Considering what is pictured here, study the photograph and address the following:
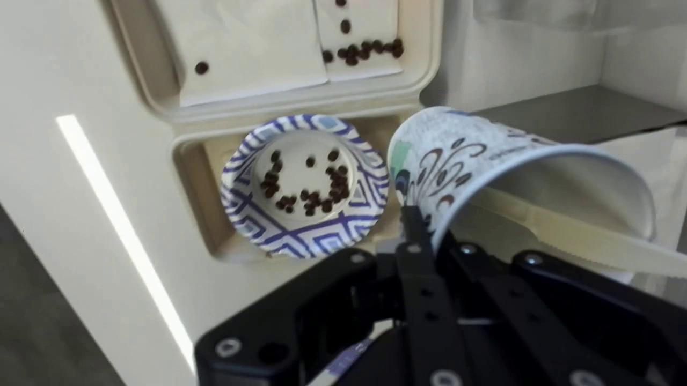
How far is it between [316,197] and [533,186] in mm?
240

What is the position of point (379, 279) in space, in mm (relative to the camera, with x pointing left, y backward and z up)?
(-10, -121, -26)

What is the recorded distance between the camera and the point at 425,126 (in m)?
0.20

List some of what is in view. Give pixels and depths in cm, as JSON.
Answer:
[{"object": "cup", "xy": [451, 161], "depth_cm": 15.8}, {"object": "foam box", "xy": [193, 183], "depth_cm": 35.3}, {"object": "pale knife", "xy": [579, 231], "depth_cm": 16.4}]

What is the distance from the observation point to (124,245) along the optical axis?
413mm

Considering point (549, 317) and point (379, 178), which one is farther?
point (379, 178)

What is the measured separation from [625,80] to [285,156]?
0.33 m

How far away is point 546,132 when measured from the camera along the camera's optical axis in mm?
316

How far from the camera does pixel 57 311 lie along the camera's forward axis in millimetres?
1579

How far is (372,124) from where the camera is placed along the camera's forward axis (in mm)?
368

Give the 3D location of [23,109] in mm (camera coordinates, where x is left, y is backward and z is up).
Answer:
(280, -342, 74)

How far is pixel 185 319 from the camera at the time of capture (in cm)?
46.9

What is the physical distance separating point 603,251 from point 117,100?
372 mm

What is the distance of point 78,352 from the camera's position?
5.554 ft

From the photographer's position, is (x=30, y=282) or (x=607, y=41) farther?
(x=30, y=282)

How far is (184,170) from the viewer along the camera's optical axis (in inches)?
13.44

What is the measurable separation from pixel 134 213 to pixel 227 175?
0.436 feet

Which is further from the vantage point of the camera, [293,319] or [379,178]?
[379,178]
